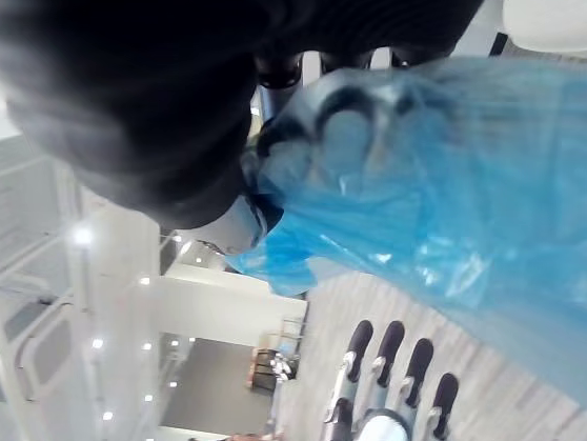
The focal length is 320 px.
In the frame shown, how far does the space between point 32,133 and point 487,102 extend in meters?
0.108

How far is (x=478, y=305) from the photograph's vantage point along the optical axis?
0.103 metres

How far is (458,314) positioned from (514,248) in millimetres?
31

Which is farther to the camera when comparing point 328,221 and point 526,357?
point 526,357

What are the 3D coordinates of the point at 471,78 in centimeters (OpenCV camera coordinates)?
(5.0, -4.0, 9.3)

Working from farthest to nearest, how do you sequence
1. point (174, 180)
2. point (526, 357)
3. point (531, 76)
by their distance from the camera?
1. point (526, 357)
2. point (531, 76)
3. point (174, 180)

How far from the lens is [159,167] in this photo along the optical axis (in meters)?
0.060

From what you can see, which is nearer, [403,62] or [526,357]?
[403,62]

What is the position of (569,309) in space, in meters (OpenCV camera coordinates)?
(0.093, 0.030, 0.109)

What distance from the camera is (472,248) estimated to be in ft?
0.315

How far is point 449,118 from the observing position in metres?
0.094

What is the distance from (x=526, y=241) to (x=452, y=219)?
20 mm

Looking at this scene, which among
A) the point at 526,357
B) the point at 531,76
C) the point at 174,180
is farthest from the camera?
the point at 526,357

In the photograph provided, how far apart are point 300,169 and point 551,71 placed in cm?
7.2

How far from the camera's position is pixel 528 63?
0.090 meters

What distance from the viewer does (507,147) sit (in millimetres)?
91

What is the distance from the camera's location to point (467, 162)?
9.4cm

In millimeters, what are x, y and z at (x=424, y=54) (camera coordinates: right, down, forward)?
(35, -44, 88)

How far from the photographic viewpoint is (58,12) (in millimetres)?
41

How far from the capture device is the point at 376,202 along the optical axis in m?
0.099

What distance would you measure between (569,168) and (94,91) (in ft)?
0.356

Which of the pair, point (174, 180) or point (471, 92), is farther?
point (471, 92)

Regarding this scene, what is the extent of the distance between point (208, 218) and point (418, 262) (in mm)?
65
